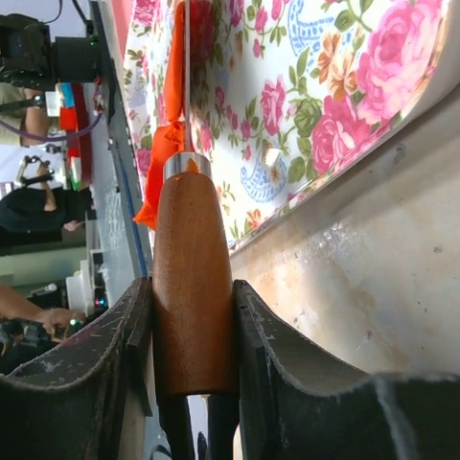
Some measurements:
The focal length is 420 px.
<question>How wide do my fingers need to spread to hold the wooden handle at (195,318)? Give it in cm. Just the number.</question>
<answer>2.4</answer>
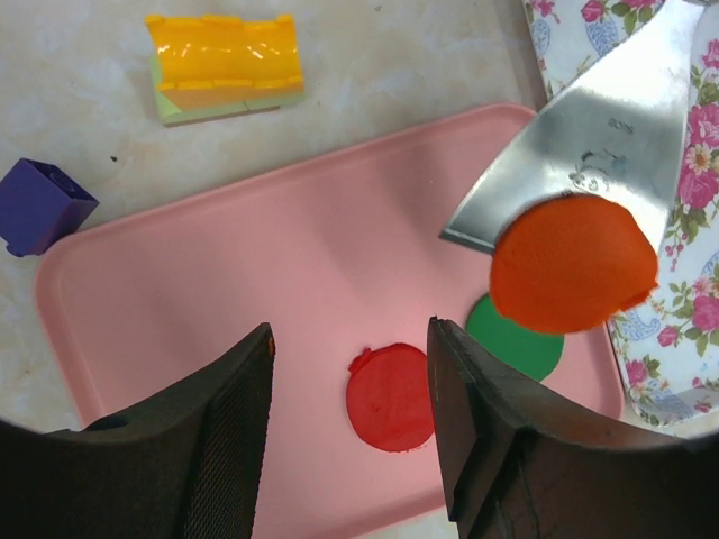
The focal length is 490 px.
<question>How wide do my fingers need to spread to hold the ragged orange-red dough at (575,257)? Give it in cm. Just the number.</question>
<answer>5.6</answer>
